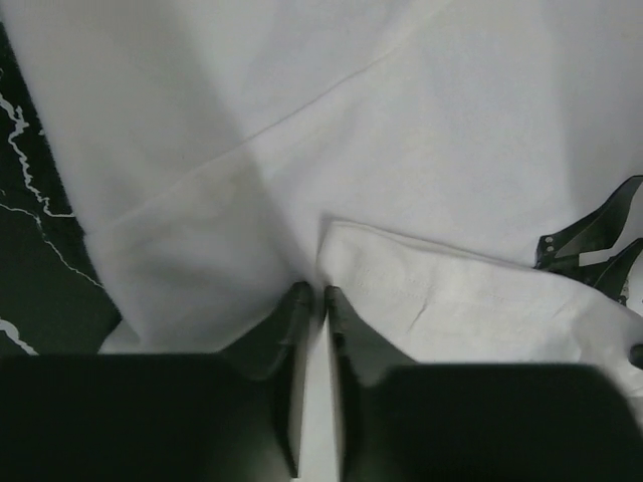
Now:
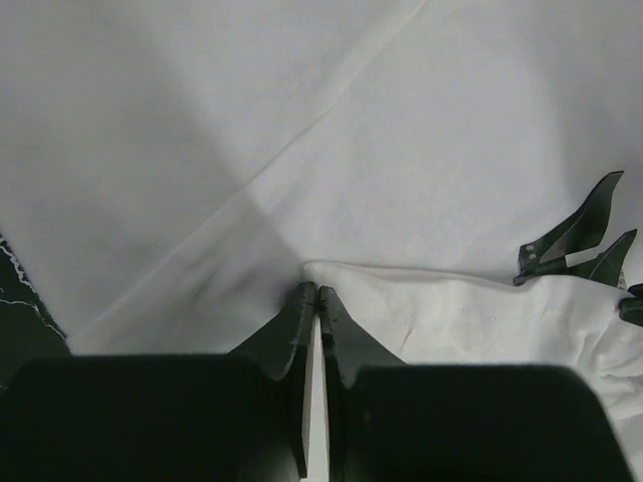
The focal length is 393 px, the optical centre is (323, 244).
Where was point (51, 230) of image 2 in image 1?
[72, 133]
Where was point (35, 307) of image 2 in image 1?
[37, 219]
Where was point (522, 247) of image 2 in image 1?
[542, 238]
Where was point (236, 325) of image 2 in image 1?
[251, 273]
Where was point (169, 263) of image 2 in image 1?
[193, 193]
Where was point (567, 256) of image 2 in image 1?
[581, 254]
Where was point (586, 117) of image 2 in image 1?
[621, 116]
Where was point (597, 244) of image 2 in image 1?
[610, 246]
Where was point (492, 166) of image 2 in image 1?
[528, 148]
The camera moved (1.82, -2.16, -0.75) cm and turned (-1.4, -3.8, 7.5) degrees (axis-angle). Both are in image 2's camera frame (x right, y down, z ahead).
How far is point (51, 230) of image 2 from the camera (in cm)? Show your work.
In image 1: (72, 133)
Lens distortion: small
Corrected for the turn = (72, 133) rotated by (1.4, 3.8, -7.5) degrees = (94, 158)
Parallax in y = 158 − 230 = -72 px
Pixels from centre = 158 − 244 = -86 px
Depth = (focal length × move down − pixels from centre × move ahead) ÷ parallax = (393 × (-2.16) − (-86) × (-0.75)) ÷ (-72) = (-848.88 − 64.5) ÷ (-72) = -913.38 ÷ (-72) = 12.7 cm
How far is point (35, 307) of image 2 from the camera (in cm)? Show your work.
In image 1: (37, 219)
Lens distortion: small
Corrected for the turn = (37, 219) rotated by (1.4, 3.8, -7.5) degrees = (73, 245)
Parallax in y = 245 − 307 = -62 px
Pixels from centre = 245 − 244 = 1 px
Depth = (focal length × move down − pixels from centre × move ahead) ÷ parallax = (393 × (-2.16) − 1 × (-0.75)) ÷ (-62) = (-848.88 − (-0.75)) ÷ (-62) = -848.13 ÷ (-62) = 13.7 cm
